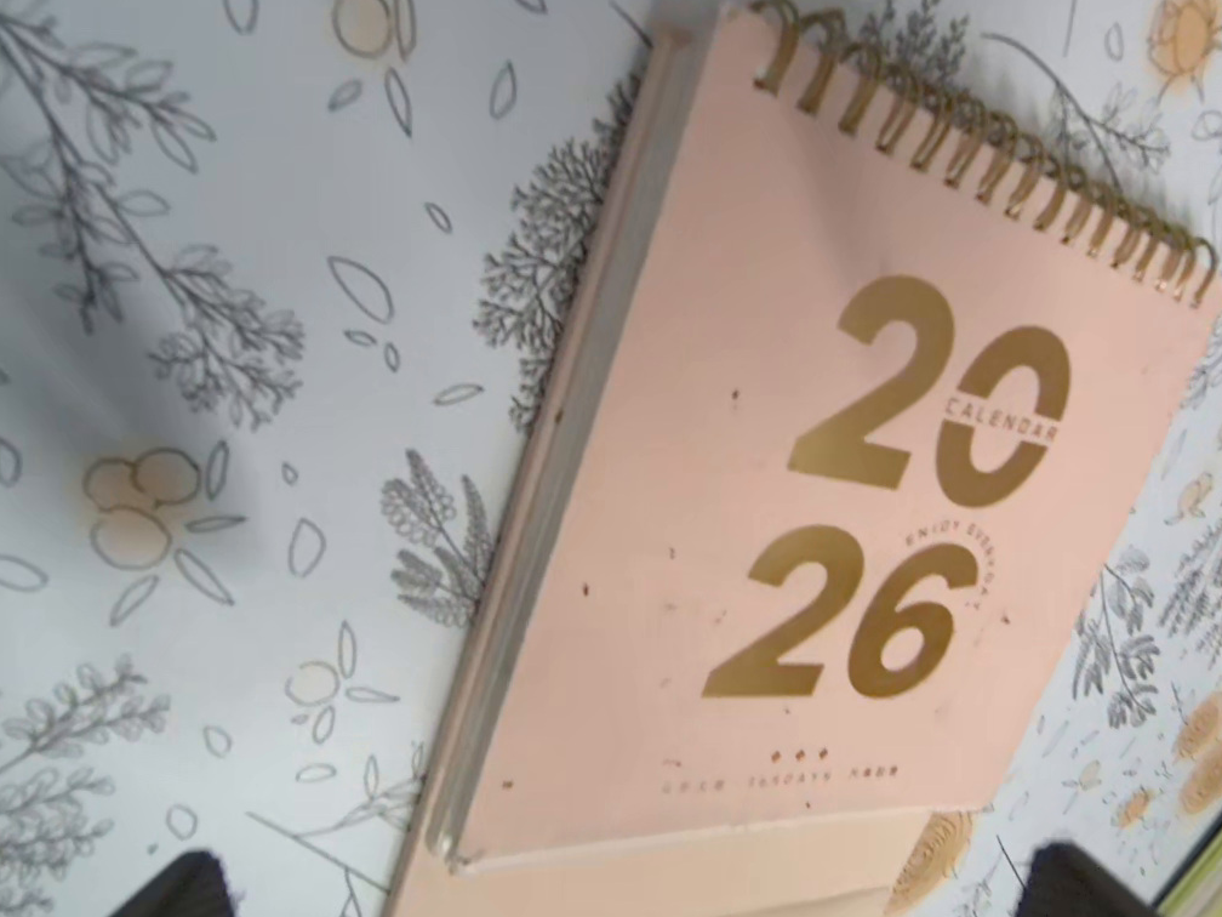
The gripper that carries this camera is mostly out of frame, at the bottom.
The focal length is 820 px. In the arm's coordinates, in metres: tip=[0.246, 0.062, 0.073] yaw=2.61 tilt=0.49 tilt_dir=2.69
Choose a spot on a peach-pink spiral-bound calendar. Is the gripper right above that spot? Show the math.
Peach-pink spiral-bound calendar: pixel (884, 346)
Spot straight below the gripper: (474, 627)
Error right in the image ≈ 0.075 m
Error up in the image ≈ 0.036 m
Image right, in the arm's axes = (cos(yaw), sin(yaw)) = (cos(2.61), sin(2.61)) = (-0.862, 0.507)
Image up, in the arm's axes = (-sin(yaw), cos(yaw)) = (-0.507, -0.862)
Move = error right × image right + error up × image up = 0.075 × (-0.862, 0.507) + 0.036 × (-0.507, -0.862) = (-0.083, 0.007) m
Target = tip + move = (0.246, 0.062) + (-0.083, 0.007) = (0.163, 0.069) m
Length of the move = √((-0.083)² + 0.007²) = 0.083 m
Lined up (within 0.02 m)? 0.083 ≥ 0.02, so no
